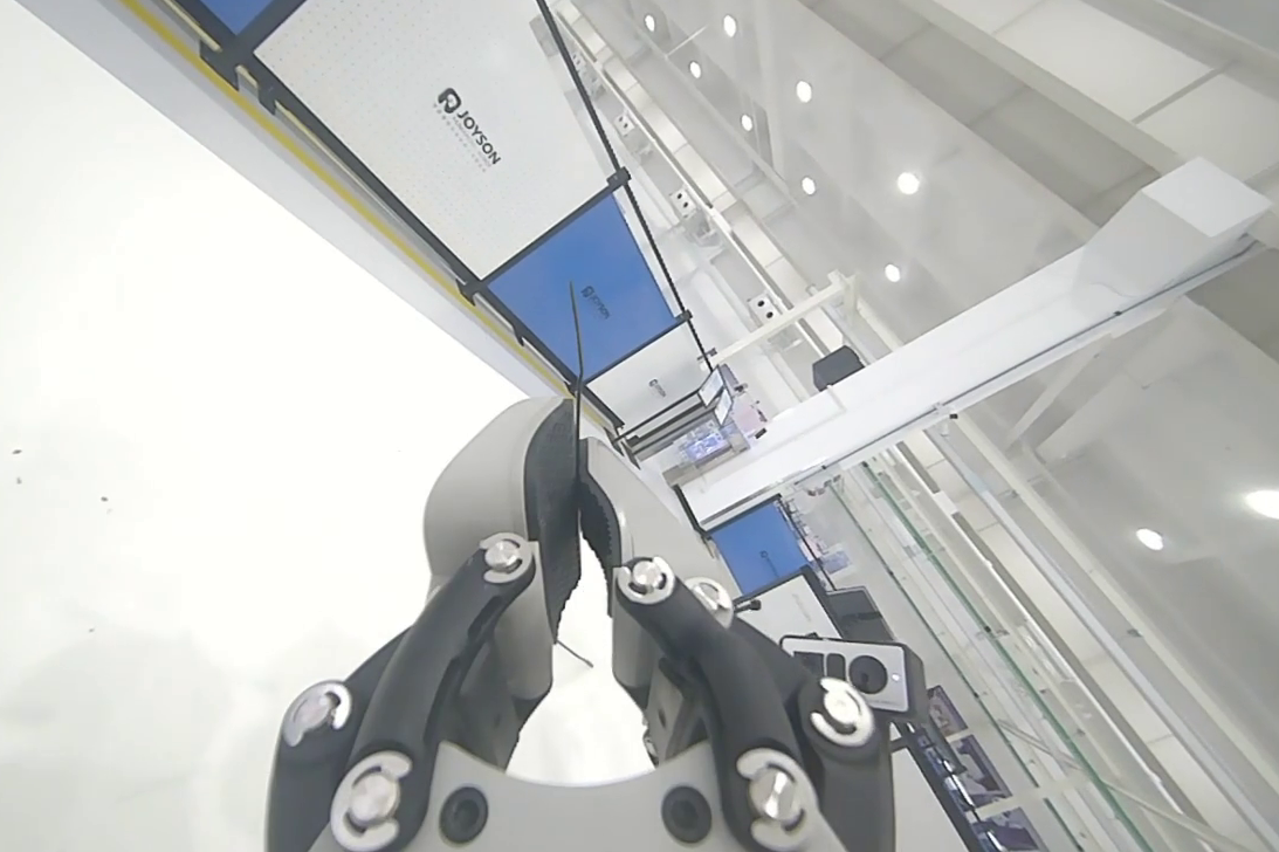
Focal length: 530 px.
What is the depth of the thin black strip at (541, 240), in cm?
247.5
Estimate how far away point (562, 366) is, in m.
3.263
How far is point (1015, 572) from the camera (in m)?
4.487
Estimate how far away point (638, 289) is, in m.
2.816
